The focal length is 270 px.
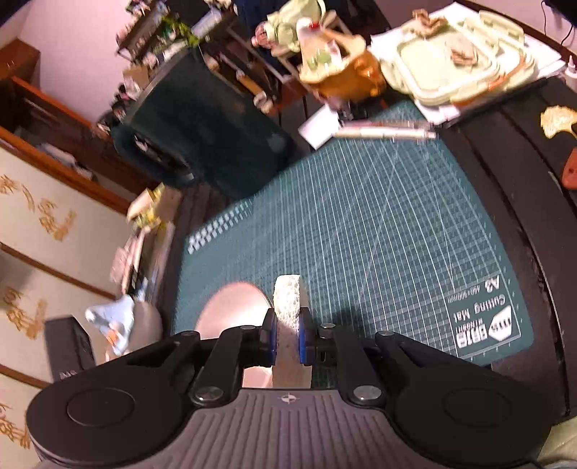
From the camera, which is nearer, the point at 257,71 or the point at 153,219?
the point at 153,219

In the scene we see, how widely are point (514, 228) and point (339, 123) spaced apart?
0.25 metres

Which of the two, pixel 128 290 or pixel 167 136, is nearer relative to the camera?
pixel 167 136

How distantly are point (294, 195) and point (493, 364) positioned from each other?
0.28 m

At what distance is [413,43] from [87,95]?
98.89 inches

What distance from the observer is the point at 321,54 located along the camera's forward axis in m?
0.27

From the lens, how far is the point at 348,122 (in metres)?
0.31

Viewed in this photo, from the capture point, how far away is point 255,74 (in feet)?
4.89

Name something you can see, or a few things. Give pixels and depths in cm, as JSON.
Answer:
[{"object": "pale round sponge", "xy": [287, 296], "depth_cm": 13.0}]

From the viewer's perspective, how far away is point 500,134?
7.00 inches

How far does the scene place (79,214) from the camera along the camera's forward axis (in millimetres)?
1408

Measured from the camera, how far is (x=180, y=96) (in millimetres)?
272

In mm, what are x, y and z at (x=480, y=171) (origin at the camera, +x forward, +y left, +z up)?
(186, -169, 71)

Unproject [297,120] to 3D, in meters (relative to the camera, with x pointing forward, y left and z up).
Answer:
(0.415, -0.013, 0.221)

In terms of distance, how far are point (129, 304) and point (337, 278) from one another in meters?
0.35

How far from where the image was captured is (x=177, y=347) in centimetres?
7.4

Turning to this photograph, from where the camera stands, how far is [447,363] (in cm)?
6.1

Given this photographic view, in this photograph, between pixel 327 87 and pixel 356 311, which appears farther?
pixel 327 87
